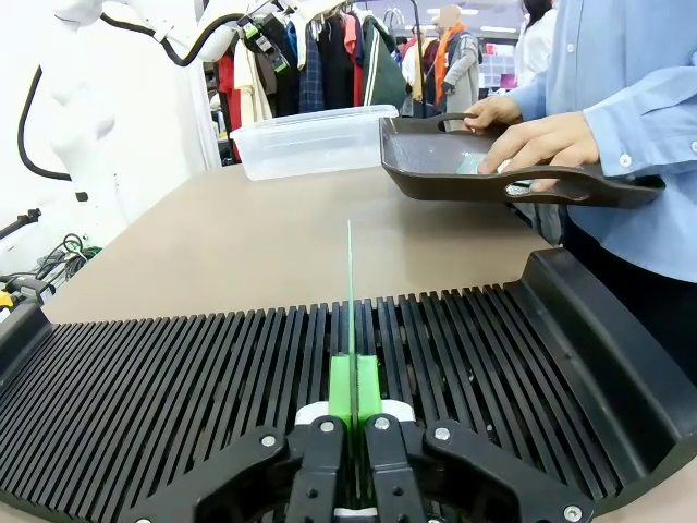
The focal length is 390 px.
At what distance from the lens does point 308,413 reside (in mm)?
119

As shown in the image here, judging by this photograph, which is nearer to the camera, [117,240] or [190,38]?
[117,240]

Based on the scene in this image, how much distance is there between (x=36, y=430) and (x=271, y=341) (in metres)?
0.17

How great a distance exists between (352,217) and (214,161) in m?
1.96

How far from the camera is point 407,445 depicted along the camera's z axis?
0.10 meters

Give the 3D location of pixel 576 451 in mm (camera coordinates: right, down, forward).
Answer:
(105, 84, 146)

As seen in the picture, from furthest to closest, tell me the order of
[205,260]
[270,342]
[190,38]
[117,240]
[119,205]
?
[119,205] > [190,38] > [117,240] > [205,260] > [270,342]

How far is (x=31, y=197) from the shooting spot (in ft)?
4.02

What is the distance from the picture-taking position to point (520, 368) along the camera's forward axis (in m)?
0.20

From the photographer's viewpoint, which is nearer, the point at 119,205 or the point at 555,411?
the point at 555,411

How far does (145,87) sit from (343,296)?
6.318 feet

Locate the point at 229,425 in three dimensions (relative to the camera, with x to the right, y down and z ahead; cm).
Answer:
(-6.3, 8.1, 18.7)

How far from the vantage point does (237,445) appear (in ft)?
0.32

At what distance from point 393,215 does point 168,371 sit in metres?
0.34

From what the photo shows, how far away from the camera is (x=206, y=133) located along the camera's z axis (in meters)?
2.09

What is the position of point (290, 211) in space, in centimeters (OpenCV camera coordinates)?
(-8.4, -8.2, 54.9)

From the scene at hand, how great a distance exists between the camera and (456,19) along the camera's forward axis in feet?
8.94

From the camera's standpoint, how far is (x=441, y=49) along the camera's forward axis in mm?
2905

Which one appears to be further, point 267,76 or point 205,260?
point 267,76

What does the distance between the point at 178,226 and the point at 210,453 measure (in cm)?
47.1

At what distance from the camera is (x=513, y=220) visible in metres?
0.43

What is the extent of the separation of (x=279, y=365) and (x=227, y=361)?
38 mm

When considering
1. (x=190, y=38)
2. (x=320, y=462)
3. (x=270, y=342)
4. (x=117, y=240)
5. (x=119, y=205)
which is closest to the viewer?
(x=320, y=462)
